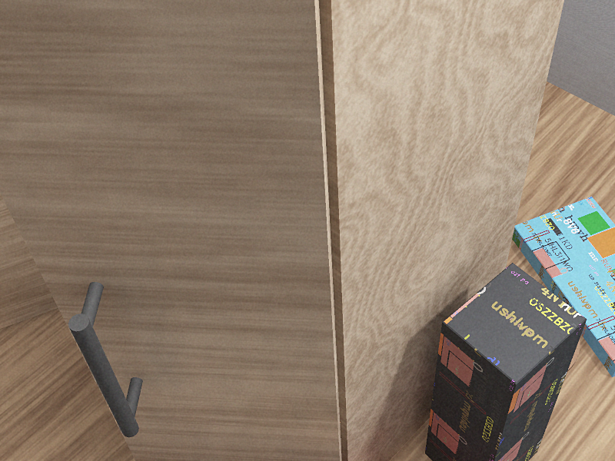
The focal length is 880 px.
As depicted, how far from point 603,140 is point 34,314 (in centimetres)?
64.2

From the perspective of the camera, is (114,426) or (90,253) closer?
(90,253)

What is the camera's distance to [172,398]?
588mm

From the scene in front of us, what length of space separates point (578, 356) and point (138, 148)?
560 millimetres

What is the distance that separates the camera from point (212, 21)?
0.332 m

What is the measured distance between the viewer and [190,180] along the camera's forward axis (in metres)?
0.408

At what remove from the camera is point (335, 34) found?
13.73 inches

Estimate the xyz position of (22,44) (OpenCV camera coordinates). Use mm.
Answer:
(-114, -74, 350)

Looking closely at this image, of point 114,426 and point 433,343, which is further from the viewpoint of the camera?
point 114,426

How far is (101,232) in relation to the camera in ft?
1.463

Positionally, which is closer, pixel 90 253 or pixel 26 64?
pixel 26 64

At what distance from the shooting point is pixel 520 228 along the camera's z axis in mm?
888

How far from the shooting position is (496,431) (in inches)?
24.71

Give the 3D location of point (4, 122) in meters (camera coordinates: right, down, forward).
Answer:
(-0.133, -0.048, 0.387)

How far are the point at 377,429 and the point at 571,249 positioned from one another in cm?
30.7

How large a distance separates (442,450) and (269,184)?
406 mm

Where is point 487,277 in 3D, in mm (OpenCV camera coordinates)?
(142, 37, 689)

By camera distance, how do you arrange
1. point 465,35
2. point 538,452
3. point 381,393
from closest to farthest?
point 465,35 < point 381,393 < point 538,452

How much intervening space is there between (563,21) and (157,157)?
705 mm

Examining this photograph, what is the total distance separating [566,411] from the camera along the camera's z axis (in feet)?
2.577

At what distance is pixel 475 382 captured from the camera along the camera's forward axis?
2.000ft

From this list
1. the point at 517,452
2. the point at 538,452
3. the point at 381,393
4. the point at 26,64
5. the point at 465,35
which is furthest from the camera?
the point at 538,452

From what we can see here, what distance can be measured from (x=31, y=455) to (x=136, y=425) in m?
0.280
